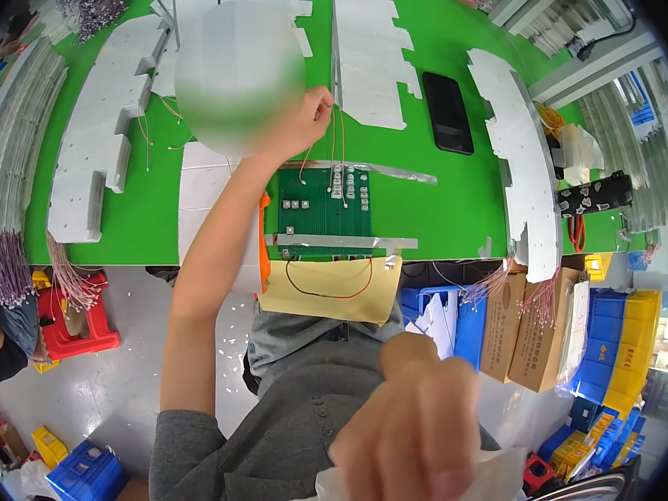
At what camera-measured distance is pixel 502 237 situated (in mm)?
376

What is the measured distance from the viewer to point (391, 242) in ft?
1.108

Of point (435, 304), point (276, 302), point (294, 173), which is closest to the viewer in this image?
point (294, 173)

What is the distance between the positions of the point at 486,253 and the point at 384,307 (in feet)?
0.637

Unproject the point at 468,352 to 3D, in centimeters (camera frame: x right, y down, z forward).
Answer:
(64.0, 47.5, 102.6)

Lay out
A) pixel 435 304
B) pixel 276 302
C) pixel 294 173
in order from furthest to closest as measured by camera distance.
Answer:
pixel 435 304, pixel 276 302, pixel 294 173

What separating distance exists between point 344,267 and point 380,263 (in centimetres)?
5.0

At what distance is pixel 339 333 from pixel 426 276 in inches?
30.46

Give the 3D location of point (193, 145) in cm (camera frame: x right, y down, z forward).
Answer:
(-18.5, -14.1, 28.6)

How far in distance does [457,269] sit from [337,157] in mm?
1066

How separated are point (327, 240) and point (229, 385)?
99.8 cm

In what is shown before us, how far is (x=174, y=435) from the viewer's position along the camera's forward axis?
0.500 feet

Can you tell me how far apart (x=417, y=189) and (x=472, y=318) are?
0.920m

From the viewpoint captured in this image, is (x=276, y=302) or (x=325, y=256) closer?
(x=325, y=256)

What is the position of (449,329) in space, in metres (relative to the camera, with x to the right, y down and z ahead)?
(0.551, 0.370, 1.096)

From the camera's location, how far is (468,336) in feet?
3.373

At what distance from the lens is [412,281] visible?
1.100 m

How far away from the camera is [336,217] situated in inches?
12.77

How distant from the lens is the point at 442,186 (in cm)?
36.0

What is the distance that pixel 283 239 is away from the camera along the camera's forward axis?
31.2 cm

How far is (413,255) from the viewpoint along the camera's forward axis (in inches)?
13.62

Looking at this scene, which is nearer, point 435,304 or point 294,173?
point 294,173

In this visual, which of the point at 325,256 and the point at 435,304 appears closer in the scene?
the point at 325,256
